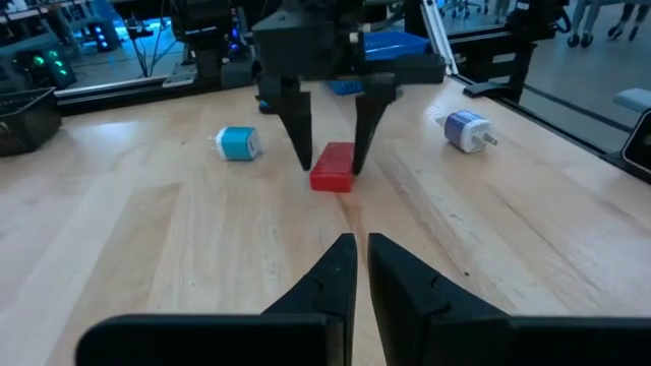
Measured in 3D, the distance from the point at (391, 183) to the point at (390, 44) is 34.9cm.
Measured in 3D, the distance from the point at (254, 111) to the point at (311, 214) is 25.1cm.
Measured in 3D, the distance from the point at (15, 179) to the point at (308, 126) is 33.9cm.
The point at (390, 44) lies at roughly 54.1cm from the camera.
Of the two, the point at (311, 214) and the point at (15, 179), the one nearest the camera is the point at (311, 214).
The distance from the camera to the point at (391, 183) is 28.5cm.
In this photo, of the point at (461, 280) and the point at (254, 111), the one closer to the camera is the point at (461, 280).
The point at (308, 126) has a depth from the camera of 29.4cm.
